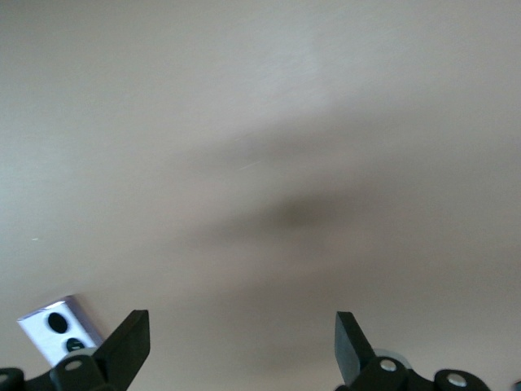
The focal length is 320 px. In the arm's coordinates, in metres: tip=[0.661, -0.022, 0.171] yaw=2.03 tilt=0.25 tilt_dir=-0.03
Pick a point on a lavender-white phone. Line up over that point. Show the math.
Lavender-white phone: at (59, 331)
Going straight down, the gripper lands at: (273, 205)
Offset right in the picture ≈ -0.270 m
Offset up in the picture ≈ -0.165 m
Picture right, in the arm's axes = (cos(yaw), sin(yaw)) = (cos(2.03), sin(2.03)) = (-0.443, 0.896)
Picture up, in the arm's axes = (-sin(yaw), cos(yaw)) = (-0.896, -0.443)
Move = offset right * picture right + offset up * picture up = -0.270 * (-0.443, 0.896) + (-0.165) * (-0.896, -0.443) = (0.267, -0.169) m
Target = tip + move = (0.661, -0.022) + (0.267, -0.169) = (0.928, -0.191) m
Distance to move = sqrt(0.267^2 + (-0.169)^2) = 0.316 m
Lined up already (within 0.02 m)? 0.316 >= 0.02, so no
